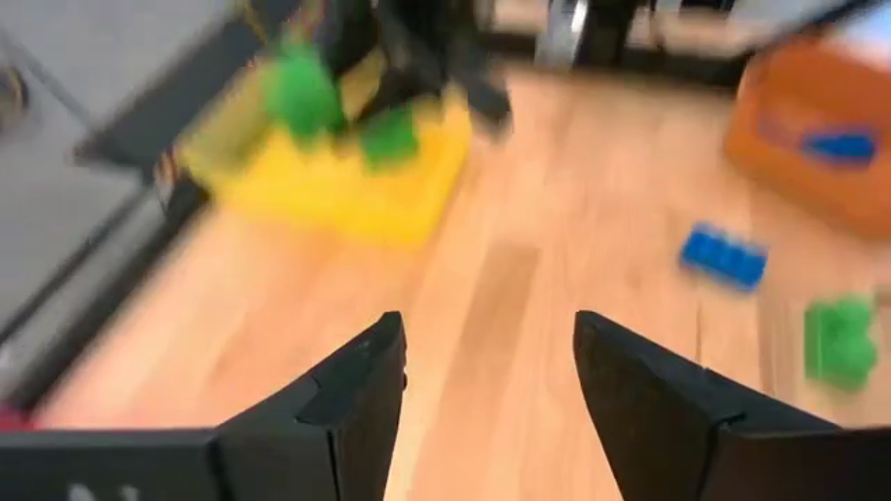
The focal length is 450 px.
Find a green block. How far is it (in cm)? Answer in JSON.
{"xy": [840, 348], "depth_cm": 32.1}
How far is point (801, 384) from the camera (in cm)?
33.9
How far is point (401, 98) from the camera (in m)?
0.281
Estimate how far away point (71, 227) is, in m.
1.639
